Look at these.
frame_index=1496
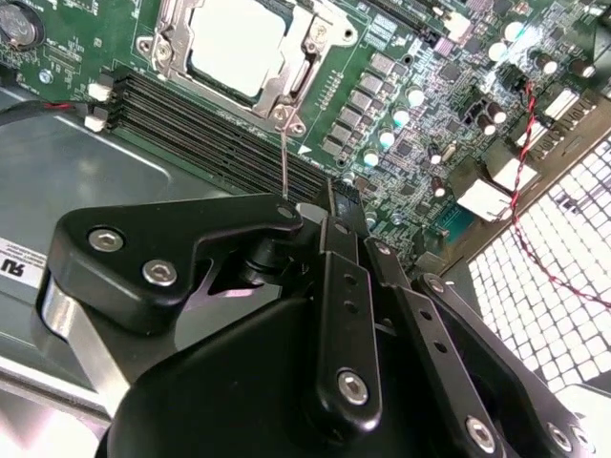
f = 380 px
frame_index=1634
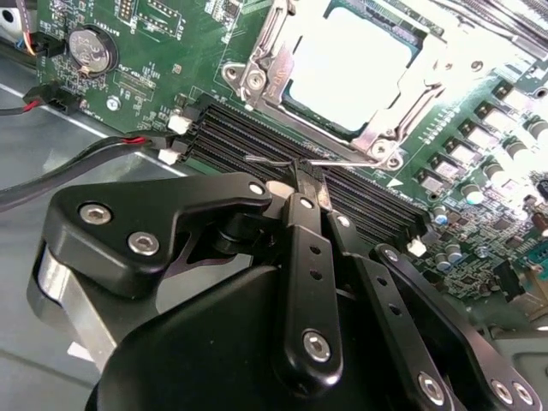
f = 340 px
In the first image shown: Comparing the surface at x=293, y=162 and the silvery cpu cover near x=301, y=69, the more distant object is the surface at x=293, y=162.
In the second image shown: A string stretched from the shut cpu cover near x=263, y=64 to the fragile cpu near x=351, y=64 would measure 4cm.
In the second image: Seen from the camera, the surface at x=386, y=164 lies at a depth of 18cm.
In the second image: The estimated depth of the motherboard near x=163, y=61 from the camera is 17cm.
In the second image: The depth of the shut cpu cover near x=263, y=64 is 15cm.
